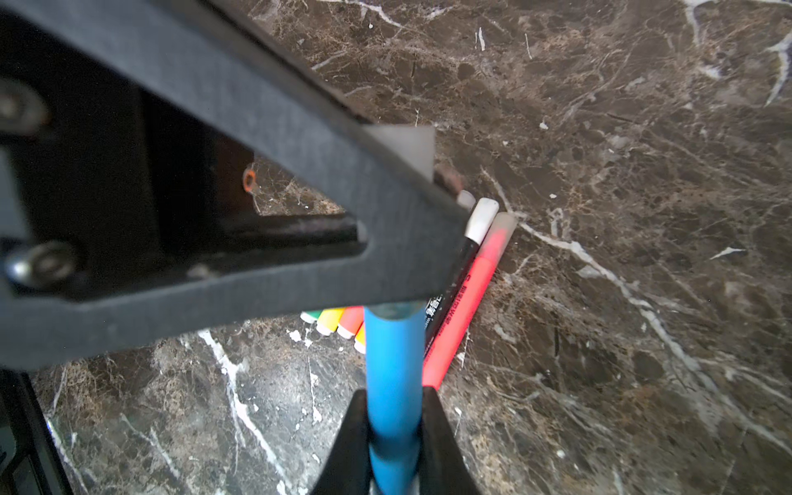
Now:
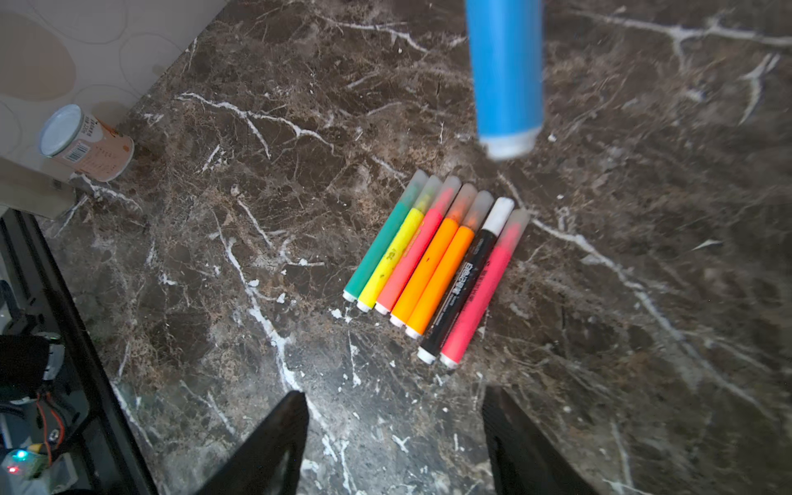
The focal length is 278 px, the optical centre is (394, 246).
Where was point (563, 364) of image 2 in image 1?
[556, 398]
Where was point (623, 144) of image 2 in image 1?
[626, 132]
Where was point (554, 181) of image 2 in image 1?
[546, 177]
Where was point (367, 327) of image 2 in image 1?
[329, 352]
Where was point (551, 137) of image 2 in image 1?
[542, 125]
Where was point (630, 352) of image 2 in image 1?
[635, 384]
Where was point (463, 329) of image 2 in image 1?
[439, 357]
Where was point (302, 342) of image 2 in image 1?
[257, 369]
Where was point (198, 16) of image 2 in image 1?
out of view
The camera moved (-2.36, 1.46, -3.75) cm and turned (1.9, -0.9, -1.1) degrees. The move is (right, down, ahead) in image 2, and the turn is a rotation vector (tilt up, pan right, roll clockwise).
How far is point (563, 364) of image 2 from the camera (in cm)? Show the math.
Match in image 1: (556, 398)
Lens distortion: small, but non-square pixels can throw off triangulation
Estimated depth ≈ 20.4 cm
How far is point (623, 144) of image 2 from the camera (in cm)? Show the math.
Match in image 1: (626, 132)
Lens distortion: small, but non-square pixels can throw off triangulation
Estimated depth ≈ 24.2 cm
